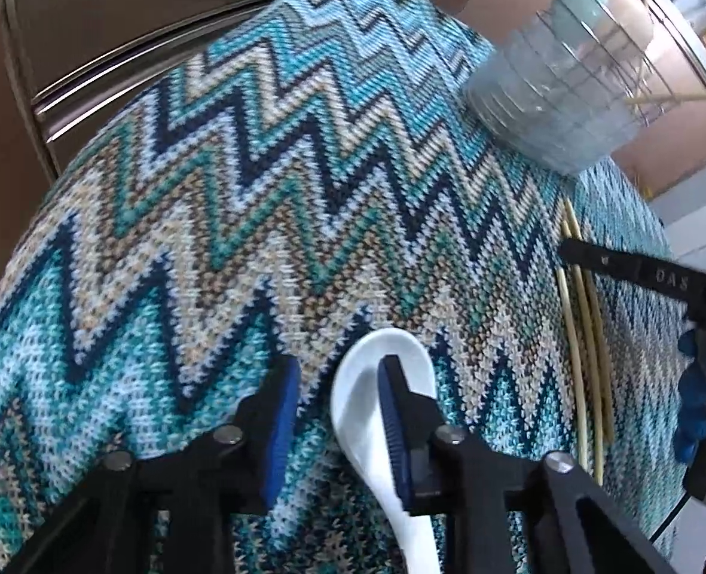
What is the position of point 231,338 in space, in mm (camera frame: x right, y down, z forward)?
(-40, 17, 114)

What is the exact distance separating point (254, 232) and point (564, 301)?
0.611ft

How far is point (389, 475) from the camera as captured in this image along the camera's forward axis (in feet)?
0.40

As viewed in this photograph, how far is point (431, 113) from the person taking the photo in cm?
20.8

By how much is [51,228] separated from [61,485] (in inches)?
3.33

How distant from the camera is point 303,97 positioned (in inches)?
6.46

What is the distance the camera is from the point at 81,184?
0.10 metres

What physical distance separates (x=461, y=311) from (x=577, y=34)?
18.2 cm

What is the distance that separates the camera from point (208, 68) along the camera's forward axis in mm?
145

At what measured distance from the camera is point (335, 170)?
0.16 meters

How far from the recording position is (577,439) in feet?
0.57

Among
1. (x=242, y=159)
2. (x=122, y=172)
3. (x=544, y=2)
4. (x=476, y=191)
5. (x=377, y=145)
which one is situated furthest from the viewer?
(x=544, y=2)

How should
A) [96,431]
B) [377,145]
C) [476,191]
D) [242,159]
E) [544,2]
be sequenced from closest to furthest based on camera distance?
1. [96,431]
2. [242,159]
3. [377,145]
4. [476,191]
5. [544,2]

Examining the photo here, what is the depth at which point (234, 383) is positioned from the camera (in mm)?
110

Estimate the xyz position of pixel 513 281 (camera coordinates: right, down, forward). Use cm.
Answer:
(8.7, -0.2, 18.6)

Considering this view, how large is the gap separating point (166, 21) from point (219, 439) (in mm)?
254

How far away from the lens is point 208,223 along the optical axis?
0.402 feet

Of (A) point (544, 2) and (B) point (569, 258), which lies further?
(A) point (544, 2)

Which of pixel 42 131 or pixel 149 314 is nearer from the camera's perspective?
pixel 149 314

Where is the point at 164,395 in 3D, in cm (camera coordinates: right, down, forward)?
(-5.7, 3.4, 9.8)

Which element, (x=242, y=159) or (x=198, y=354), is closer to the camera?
(x=198, y=354)

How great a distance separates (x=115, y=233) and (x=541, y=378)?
206 mm

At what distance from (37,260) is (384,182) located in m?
0.15
